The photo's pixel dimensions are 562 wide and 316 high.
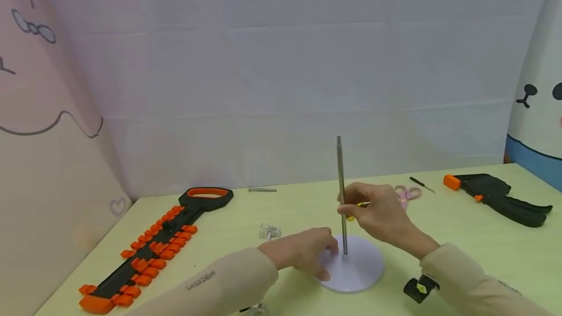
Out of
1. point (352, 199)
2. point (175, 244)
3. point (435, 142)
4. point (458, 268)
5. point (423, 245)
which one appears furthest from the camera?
point (435, 142)

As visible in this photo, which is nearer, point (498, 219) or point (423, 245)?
point (423, 245)

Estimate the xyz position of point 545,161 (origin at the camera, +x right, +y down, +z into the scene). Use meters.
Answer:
(0.595, 0.009, 0.553)

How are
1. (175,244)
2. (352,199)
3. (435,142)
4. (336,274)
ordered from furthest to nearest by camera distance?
(435,142) → (175,244) → (336,274) → (352,199)

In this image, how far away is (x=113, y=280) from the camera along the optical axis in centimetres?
50.2

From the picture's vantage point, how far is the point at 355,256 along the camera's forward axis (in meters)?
0.467

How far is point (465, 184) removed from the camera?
22.72 inches

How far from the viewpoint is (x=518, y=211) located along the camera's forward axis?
48.0 centimetres

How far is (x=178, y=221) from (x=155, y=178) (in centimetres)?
16.4

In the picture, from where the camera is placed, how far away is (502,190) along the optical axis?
53.6 cm

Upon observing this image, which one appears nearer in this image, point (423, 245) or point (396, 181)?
point (423, 245)

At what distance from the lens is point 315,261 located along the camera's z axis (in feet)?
1.294

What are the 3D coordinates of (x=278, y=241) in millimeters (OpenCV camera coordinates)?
(-3, 128, 382)

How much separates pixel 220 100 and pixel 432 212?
52.6 cm

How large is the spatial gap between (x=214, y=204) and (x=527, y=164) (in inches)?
30.27

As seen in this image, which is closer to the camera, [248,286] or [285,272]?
[248,286]

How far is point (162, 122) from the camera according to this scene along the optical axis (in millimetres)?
668

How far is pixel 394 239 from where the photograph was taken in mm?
333

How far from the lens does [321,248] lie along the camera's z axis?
402 millimetres

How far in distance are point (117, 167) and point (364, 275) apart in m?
0.629

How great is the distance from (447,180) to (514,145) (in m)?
0.241

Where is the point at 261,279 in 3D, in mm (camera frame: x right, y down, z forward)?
(-22, 159, 326)

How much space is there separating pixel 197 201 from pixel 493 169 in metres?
0.746
